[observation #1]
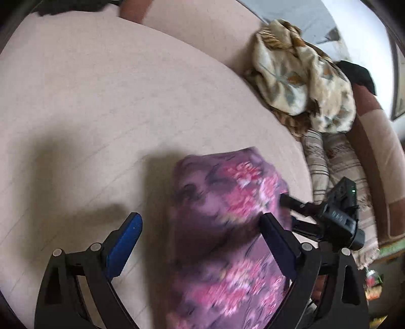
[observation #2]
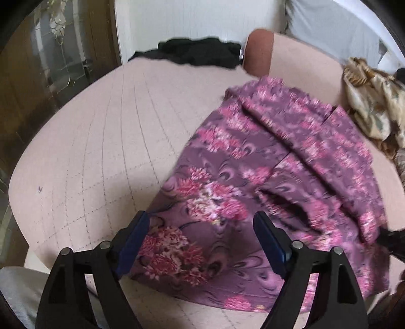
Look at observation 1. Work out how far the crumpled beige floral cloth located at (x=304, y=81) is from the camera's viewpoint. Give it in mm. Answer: 344 mm
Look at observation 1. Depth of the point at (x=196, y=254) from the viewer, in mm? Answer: 91 mm
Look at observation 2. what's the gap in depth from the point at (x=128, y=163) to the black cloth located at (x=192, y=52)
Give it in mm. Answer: 209 mm
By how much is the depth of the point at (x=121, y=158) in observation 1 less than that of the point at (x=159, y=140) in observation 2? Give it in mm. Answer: 56 mm
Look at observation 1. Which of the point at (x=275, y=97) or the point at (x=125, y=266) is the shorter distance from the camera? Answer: the point at (x=125, y=266)
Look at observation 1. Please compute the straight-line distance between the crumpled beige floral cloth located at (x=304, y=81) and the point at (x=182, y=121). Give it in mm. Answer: 431 mm
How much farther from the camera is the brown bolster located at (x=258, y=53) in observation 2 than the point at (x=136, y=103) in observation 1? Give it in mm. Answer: 240 mm
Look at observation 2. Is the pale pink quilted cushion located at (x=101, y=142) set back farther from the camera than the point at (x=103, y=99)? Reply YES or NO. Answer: NO
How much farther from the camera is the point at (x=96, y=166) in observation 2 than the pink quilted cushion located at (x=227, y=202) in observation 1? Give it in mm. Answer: 49 mm
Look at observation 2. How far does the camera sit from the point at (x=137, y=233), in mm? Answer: 83 mm
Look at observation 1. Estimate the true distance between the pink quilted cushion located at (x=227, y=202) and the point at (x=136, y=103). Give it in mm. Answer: 146 mm
